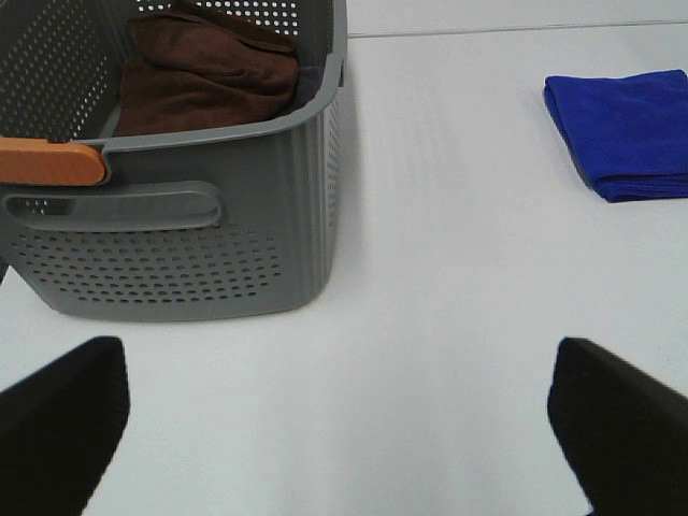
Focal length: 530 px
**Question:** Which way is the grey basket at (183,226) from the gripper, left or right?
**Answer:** left

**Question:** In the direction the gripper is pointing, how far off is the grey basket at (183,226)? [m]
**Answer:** 0.184 m

